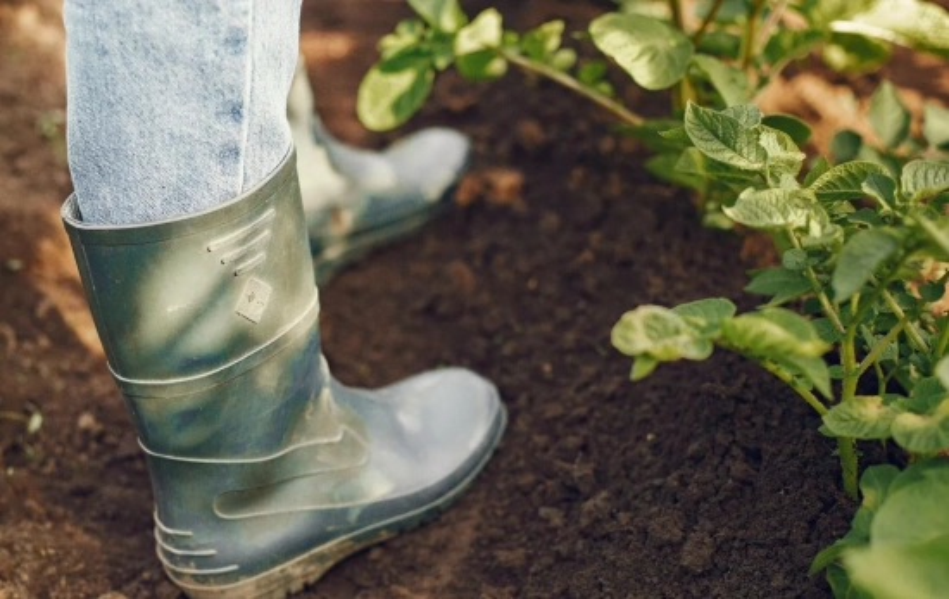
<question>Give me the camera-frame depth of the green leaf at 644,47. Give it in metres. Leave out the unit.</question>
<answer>1.18</answer>
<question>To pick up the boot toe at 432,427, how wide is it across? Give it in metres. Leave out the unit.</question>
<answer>0.11</answer>
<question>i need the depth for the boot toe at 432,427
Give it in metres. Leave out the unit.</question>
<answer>1.23</answer>
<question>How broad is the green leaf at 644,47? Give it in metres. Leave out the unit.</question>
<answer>0.05</answer>
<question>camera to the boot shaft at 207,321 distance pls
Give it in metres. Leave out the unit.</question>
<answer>1.02</answer>
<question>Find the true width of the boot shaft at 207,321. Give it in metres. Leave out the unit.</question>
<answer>0.17</answer>
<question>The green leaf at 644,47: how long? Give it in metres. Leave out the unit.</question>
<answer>0.08</answer>
